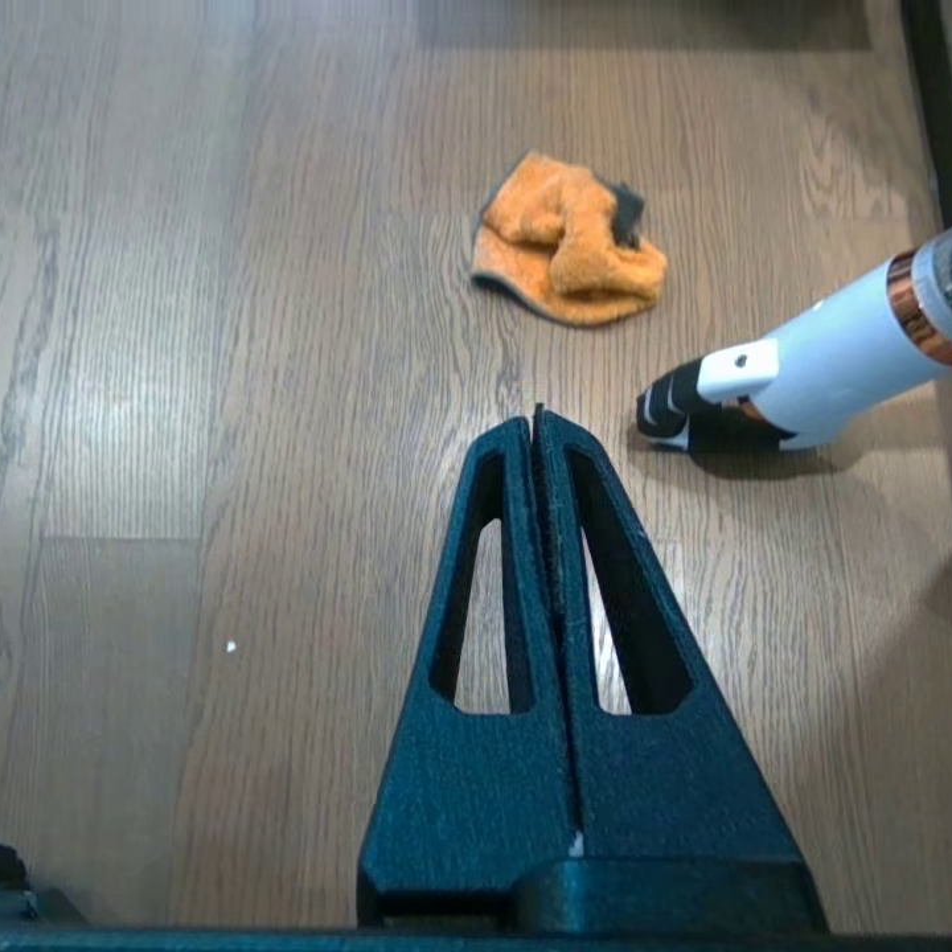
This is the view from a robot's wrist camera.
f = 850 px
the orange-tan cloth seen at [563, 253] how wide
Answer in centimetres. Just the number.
11.9

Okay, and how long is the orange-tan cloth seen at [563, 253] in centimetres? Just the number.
17.0

